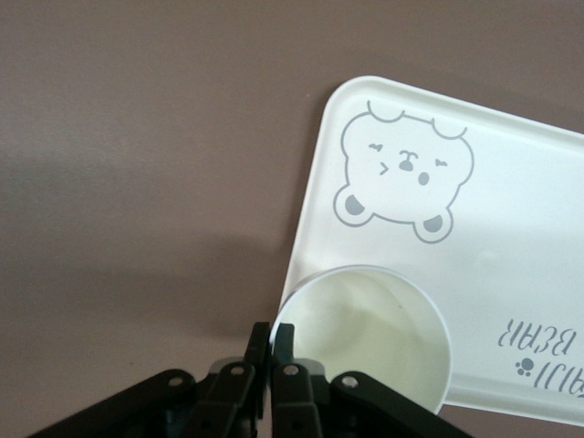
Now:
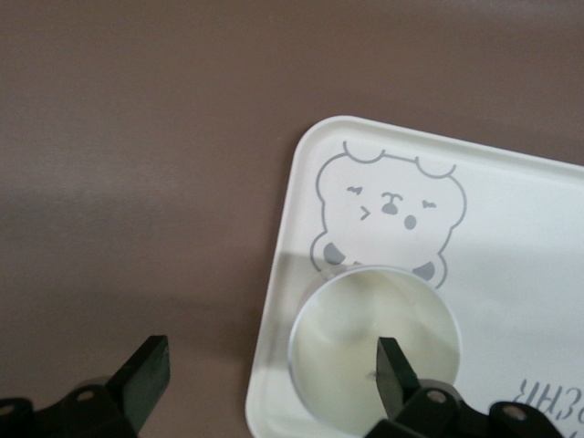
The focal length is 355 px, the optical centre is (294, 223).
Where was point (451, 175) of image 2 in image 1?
[462, 137]
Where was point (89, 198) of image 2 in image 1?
[127, 145]
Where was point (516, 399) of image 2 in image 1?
[503, 335]
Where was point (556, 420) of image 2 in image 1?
[534, 352]
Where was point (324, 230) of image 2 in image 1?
[346, 183]
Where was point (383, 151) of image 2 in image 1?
[403, 112]
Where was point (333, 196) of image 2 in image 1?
[356, 152]
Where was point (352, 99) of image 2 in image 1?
[377, 61]
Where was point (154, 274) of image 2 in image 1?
[189, 219]
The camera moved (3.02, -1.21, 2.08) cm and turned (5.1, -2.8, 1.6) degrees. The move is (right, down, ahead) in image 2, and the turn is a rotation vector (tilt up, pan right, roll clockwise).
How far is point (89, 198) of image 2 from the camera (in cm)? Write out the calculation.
In image 1: (127, 145)
Lens distortion: small
Corrected for the turn = (127, 145) rotated by (-5.1, 2.8, -1.6) degrees = (148, 183)
Shift in x = 148 − 89 = 59 px
Pixels from centre = 148 − 294 = -146 px
Depth = (focal length × move right − pixels from centre × move ahead) / shift = (355 × 3.02 − (-146) × 2.08) / 59 = (1072.1 − (-303.68)) / 59 = 1375.78 / 59 = 23.3 cm
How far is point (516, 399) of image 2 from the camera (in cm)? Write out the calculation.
In image 1: (503, 335)
Lens distortion: small
Corrected for the turn = (503, 335) rotated by (-5.1, 2.8, -1.6) degrees = (538, 368)
Shift in y = 368 − 399 = -31 px
Pixels from centre = 368 − 223 = 145 px
Depth = (focal length × move down − pixels from centre × move ahead) / shift = (355 × (-1.21) − 145 × 2.08) / (-31) = (-429.55 − 301.6) / (-31) = -731.15 / (-31) = 23.6 cm
